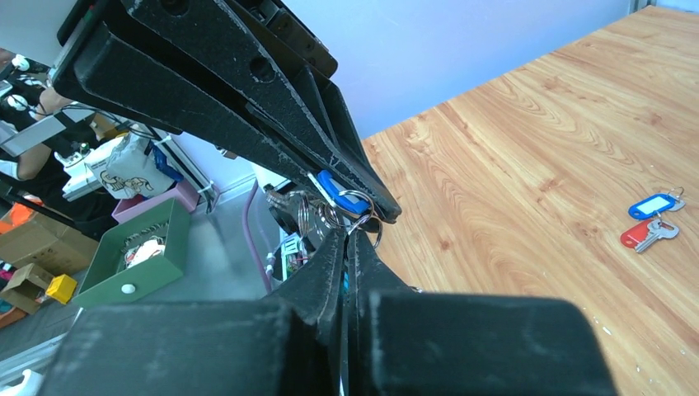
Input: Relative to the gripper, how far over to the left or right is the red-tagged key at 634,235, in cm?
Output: 33.0 cm right
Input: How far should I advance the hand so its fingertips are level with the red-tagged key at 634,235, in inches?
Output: 5.4 in
